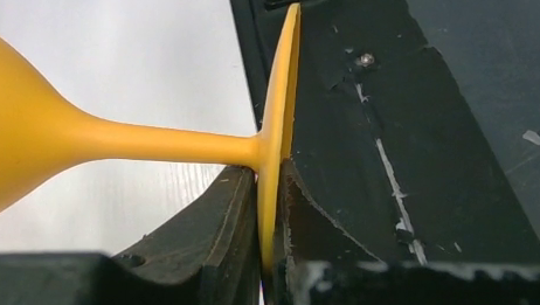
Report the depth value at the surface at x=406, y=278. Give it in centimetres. Depth: 3.3 centimetres.
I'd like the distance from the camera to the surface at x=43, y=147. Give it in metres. About 0.125 metres from the camera.
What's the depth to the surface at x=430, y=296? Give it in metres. Roughly 0.033 metres.
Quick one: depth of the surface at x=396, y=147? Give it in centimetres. Depth: 34.3 centimetres.
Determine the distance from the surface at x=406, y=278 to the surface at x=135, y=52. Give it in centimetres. Somewhere around 42.9 centimetres.
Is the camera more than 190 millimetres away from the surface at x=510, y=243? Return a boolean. true
